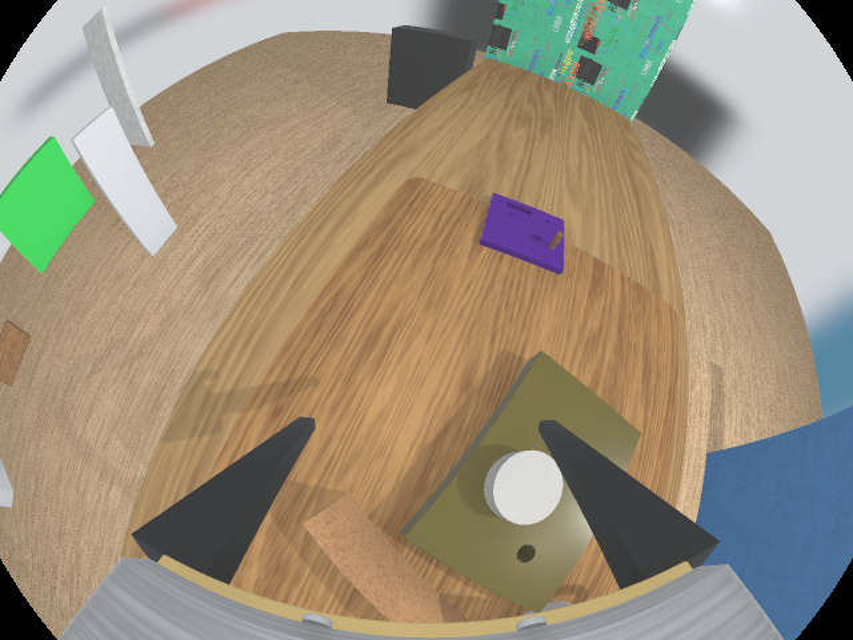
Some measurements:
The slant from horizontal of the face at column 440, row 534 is 0 degrees.
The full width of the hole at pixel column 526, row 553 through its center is 1.5 centimetres.
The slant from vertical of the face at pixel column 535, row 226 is 90 degrees.
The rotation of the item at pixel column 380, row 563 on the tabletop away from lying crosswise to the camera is 52 degrees.
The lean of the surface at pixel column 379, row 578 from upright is 18 degrees.
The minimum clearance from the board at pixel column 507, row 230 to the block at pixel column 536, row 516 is 11.1 centimetres.
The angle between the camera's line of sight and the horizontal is 63 degrees.
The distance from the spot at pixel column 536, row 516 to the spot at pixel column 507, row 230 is 27.7 centimetres.
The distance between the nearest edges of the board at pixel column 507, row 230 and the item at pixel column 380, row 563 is 26.5 centimetres.
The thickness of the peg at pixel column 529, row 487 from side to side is 5.2 centimetres.
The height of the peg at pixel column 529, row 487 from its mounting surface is 1.9 centimetres.
